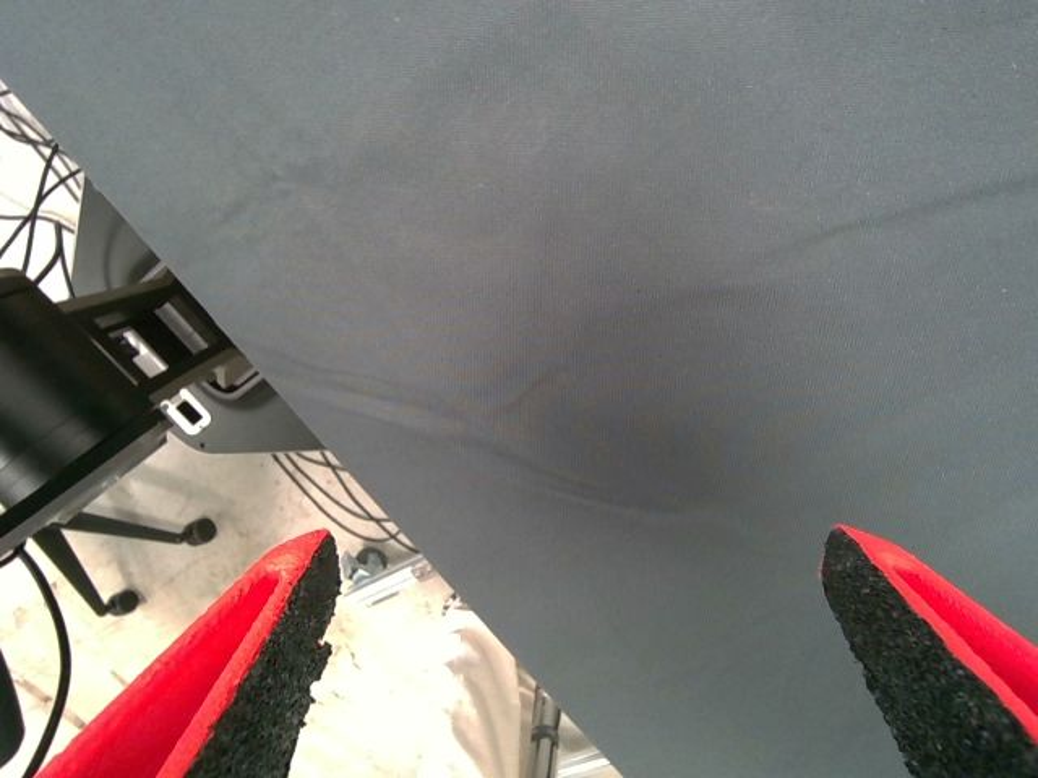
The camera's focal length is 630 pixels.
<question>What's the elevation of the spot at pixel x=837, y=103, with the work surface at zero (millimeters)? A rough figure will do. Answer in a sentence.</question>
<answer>It's 0 mm up.</answer>
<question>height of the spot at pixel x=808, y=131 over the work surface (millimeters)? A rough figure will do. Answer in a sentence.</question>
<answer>It's 0 mm up.</answer>
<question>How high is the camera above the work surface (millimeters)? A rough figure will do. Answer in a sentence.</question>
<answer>It's 217 mm up.</answer>
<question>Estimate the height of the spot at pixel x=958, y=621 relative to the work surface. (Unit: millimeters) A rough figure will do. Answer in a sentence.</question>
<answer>Its height is 156 mm.</answer>
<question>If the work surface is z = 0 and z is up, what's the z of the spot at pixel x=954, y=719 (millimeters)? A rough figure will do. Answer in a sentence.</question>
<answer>Its height is 165 mm.</answer>
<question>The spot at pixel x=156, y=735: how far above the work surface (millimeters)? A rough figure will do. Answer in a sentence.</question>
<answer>Its height is 179 mm.</answer>
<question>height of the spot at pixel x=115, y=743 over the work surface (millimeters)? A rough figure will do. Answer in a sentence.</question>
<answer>It's 182 mm up.</answer>
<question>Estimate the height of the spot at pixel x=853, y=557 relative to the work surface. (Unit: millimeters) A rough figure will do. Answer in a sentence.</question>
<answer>Its height is 141 mm.</answer>
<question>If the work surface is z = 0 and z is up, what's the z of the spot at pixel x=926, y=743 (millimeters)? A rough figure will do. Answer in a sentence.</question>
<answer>It's 162 mm up.</answer>
